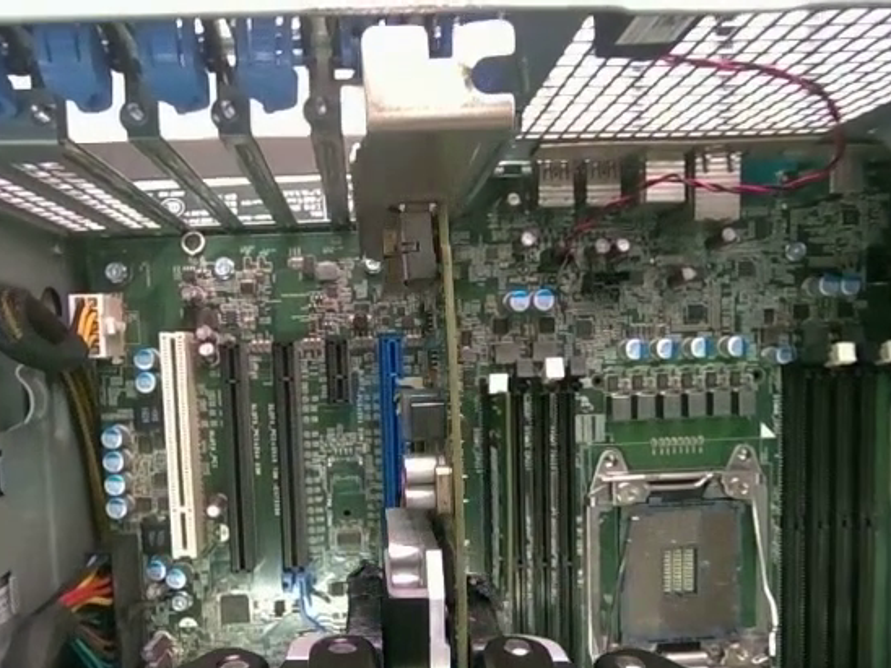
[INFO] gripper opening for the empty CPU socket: 4.9 centimeters
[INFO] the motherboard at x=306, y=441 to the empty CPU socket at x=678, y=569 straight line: 16.1 centimeters
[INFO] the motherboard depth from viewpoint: 25.4 centimeters
